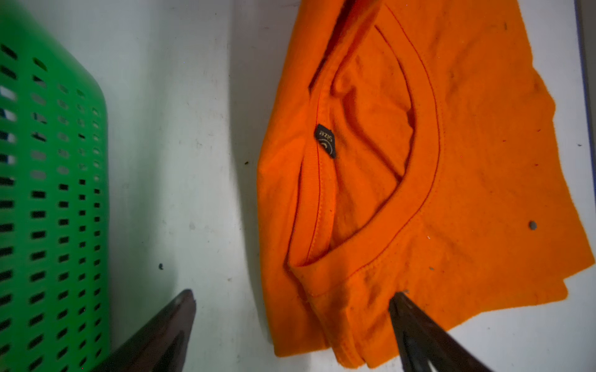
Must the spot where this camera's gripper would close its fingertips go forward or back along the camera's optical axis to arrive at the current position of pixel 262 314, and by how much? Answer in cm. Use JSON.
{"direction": "forward", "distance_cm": 3.8}

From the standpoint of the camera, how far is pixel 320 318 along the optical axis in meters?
0.122

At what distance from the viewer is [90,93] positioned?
0.384 ft

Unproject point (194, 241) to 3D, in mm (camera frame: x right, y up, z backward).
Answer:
(-65, -35, -134)

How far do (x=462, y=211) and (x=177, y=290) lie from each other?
191 millimetres

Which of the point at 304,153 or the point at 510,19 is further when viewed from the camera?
the point at 510,19

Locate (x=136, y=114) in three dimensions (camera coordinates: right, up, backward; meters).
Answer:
(-0.105, 0.042, -0.138)

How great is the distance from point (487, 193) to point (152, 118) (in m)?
0.231

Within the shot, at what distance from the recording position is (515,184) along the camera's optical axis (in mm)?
146

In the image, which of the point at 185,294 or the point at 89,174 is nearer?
the point at 185,294

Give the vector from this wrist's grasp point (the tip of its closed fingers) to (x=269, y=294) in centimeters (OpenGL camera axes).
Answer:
(-1.6, -1.3, -3.1)

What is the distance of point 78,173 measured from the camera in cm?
10.7

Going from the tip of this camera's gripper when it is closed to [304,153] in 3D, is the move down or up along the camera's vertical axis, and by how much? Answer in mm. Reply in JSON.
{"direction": "up", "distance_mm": 68}

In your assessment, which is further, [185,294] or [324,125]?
[324,125]

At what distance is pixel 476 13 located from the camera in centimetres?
15.5

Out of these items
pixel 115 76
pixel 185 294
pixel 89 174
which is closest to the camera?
pixel 185 294

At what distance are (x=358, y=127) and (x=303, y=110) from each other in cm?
3.8

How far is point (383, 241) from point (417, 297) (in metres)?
0.040

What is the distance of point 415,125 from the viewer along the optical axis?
14.0 cm

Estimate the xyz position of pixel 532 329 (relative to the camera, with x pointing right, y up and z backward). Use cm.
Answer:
(16.4, -9.5, -14.4)

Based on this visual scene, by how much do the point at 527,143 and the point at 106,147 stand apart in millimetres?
284

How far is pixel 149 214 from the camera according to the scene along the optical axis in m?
0.133

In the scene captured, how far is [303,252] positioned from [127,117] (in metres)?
0.141

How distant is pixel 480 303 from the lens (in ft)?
0.447

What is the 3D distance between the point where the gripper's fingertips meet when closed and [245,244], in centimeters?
5.3

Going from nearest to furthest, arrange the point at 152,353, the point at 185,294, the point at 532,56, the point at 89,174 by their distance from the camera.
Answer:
the point at 152,353 < the point at 185,294 < the point at 89,174 < the point at 532,56

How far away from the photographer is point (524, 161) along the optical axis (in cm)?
14.7
